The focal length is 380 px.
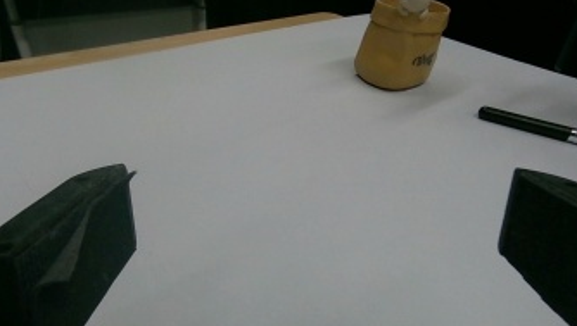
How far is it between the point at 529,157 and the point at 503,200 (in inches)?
2.95

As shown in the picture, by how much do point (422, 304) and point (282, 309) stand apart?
70 millimetres

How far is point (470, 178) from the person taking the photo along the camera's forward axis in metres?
0.28

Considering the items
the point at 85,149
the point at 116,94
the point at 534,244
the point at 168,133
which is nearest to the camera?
the point at 534,244

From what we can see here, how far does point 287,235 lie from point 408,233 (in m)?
0.07

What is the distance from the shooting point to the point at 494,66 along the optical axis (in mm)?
481

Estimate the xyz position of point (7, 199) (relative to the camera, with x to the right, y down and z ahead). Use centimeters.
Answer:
(-16.5, 2.1, 21.4)

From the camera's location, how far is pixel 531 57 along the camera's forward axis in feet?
2.36

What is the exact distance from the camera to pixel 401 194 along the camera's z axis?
254mm

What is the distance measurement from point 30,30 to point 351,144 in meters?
1.57

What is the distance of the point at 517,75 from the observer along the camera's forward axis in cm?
46.4

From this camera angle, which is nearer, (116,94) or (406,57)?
(116,94)

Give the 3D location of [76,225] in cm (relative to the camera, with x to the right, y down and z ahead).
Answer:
(-3.8, 1.1, 6.6)

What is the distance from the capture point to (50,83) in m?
0.34

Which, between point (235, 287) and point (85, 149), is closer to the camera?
point (235, 287)

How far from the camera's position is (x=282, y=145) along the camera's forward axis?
288 millimetres

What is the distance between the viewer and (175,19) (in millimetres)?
1691

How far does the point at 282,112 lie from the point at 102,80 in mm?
176

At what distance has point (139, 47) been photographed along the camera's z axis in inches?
18.72

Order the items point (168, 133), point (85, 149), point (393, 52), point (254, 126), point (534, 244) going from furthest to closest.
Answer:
point (393, 52) → point (254, 126) → point (168, 133) → point (85, 149) → point (534, 244)

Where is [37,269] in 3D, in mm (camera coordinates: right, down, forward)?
(-39, 16, 56)

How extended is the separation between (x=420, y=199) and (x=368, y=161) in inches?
1.90

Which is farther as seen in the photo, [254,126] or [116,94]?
[116,94]
